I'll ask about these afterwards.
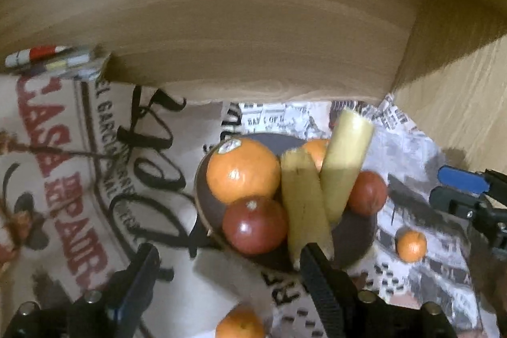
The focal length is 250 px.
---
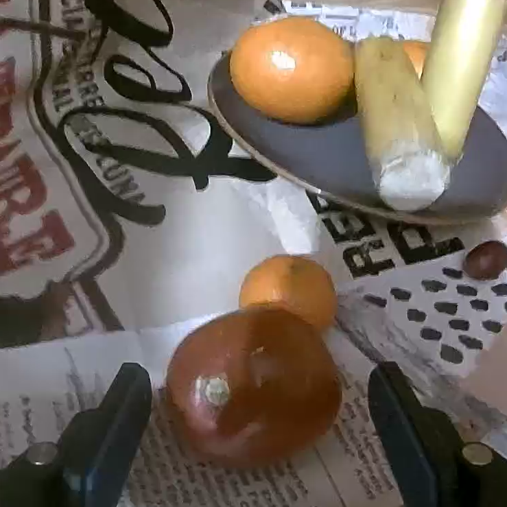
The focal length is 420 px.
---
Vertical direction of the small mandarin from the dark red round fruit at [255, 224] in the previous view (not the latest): down
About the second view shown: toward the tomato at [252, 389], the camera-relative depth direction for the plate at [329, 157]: closer
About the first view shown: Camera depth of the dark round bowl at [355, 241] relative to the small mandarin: farther.
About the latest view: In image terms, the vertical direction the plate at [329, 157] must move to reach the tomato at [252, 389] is down.
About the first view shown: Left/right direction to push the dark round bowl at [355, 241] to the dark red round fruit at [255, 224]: left.
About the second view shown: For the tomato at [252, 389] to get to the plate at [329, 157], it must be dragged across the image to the right.
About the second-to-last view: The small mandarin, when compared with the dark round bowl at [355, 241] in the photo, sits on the left.
